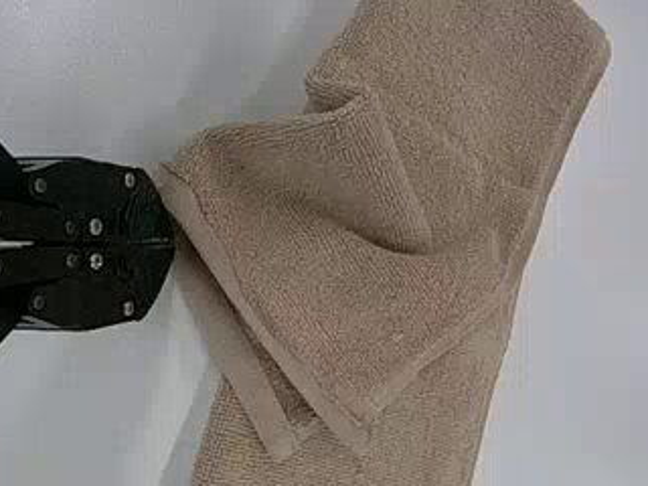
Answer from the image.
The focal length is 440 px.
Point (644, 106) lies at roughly thirty-seven centimetres from the camera.
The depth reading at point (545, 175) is twenty-eight centimetres.
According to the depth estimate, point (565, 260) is thirty-two centimetres from the camera.
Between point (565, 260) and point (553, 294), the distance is three centimetres.
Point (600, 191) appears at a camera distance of thirty-four centimetres.
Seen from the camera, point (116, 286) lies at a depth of sixteen centimetres.
